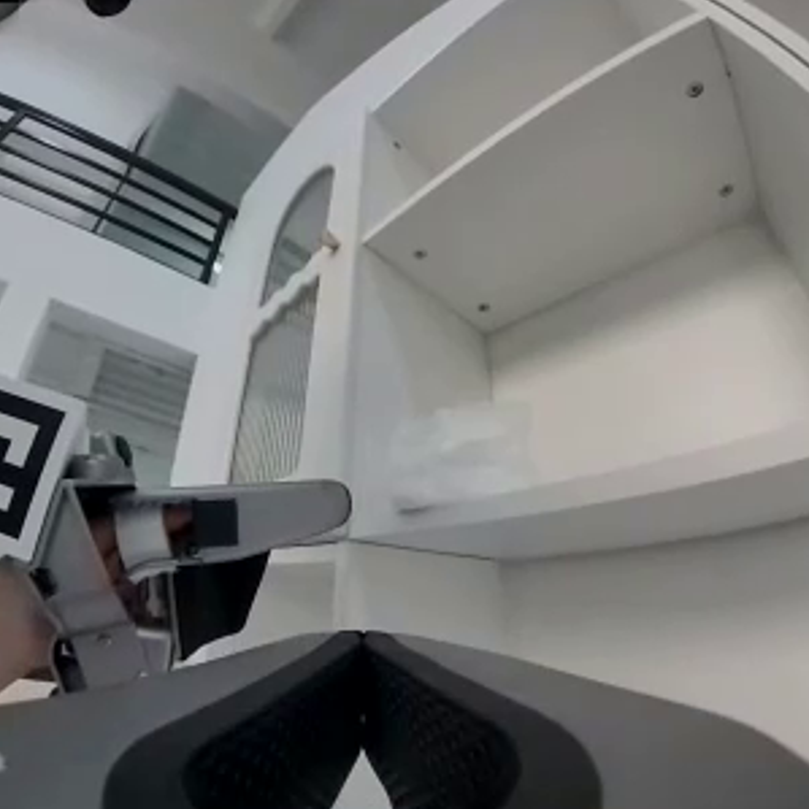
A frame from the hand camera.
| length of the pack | 9 centimetres |
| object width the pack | 6 centimetres |
